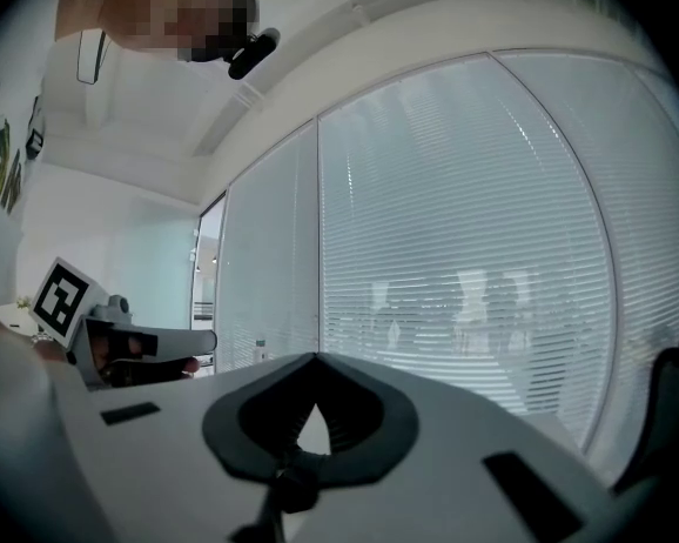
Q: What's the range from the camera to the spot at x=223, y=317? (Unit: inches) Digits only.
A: 48.2
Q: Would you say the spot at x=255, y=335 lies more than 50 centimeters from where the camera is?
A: Yes
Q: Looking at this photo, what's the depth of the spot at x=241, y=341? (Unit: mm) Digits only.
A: 1067
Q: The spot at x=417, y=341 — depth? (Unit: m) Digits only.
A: 0.563
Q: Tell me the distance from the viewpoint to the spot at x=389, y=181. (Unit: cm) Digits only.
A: 67.7
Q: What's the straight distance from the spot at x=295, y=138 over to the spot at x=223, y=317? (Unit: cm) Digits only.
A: 145.8
